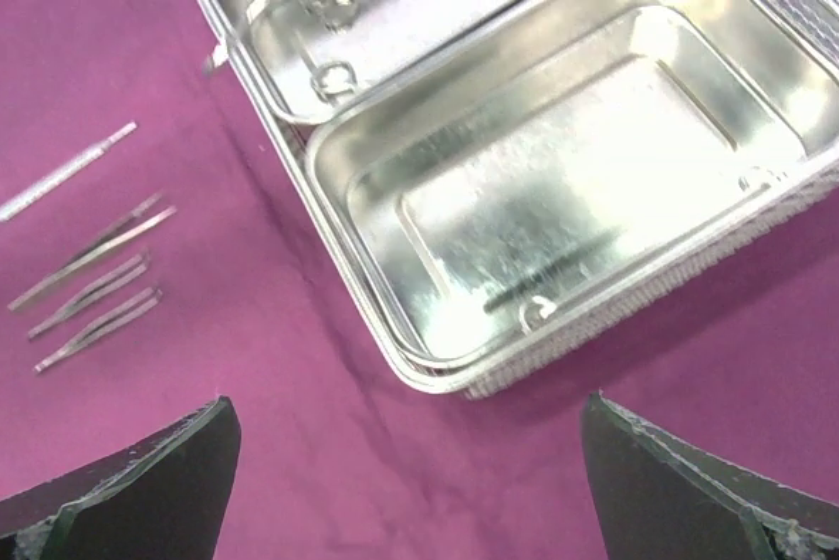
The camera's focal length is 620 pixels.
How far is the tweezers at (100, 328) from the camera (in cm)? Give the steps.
True size ≈ 9.8 cm
Endpoints: (34, 371), (160, 291)
Size in pixels = √((160 − 34)² + (371 − 291)²) = 149 px
Depth = focal length × true size ÷ size in pixels = 620 × 9.8 ÷ 149 = 40.8 cm
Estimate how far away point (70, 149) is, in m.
0.444
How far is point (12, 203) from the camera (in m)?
0.441
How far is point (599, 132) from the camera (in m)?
0.343
